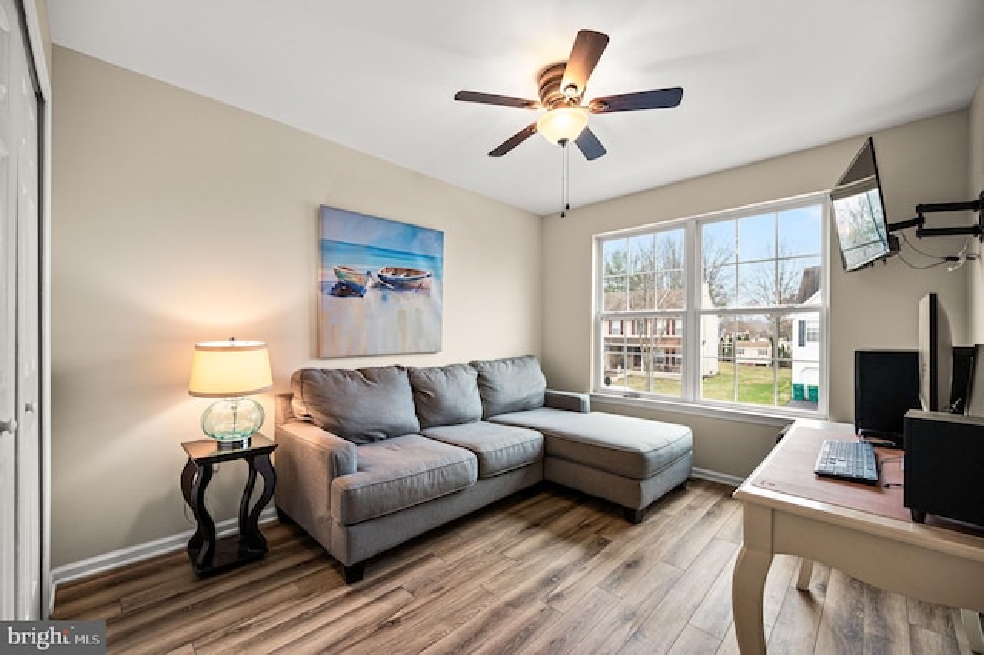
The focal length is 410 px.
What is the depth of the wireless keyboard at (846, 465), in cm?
142.2
